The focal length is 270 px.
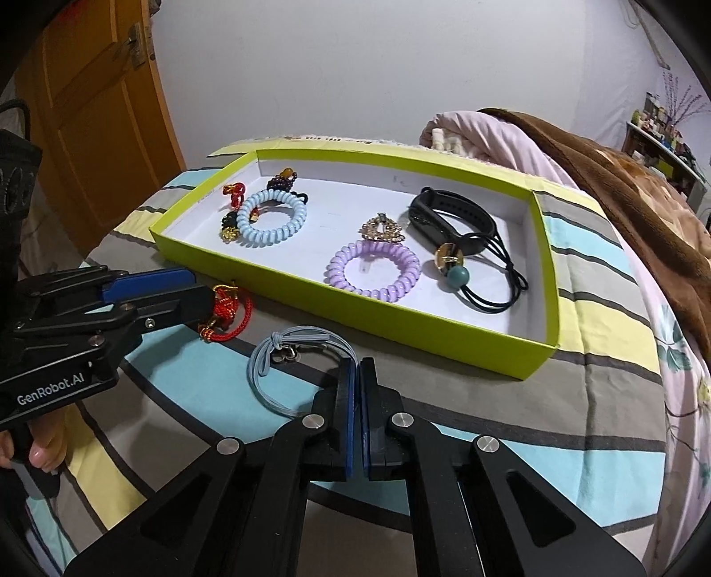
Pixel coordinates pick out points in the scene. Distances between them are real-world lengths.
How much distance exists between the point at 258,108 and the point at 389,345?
1.24 meters

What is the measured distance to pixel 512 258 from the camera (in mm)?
168

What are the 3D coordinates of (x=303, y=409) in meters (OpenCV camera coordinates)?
(-0.023, 0.051, 0.116)

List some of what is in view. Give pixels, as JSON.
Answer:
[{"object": "grey-blue elastic tie", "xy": [284, 368]}]

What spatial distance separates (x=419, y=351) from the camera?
0.427 ft

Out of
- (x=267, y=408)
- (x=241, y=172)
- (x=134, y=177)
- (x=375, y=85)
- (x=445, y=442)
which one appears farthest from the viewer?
(x=375, y=85)

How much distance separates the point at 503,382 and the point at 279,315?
0.12m

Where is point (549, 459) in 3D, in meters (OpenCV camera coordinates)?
(0.092, 0.076, 0.086)

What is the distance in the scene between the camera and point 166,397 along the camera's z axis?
0.386 feet

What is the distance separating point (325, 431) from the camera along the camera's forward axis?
0.07 metres

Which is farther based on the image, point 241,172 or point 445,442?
point 241,172

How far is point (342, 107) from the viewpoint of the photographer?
97.4 cm

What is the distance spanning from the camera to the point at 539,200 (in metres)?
0.22

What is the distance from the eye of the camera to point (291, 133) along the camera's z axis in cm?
104.3

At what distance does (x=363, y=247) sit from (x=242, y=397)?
11.4cm

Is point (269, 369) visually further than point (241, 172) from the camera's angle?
No

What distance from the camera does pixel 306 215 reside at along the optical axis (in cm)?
19.8

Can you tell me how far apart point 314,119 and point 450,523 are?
1289mm
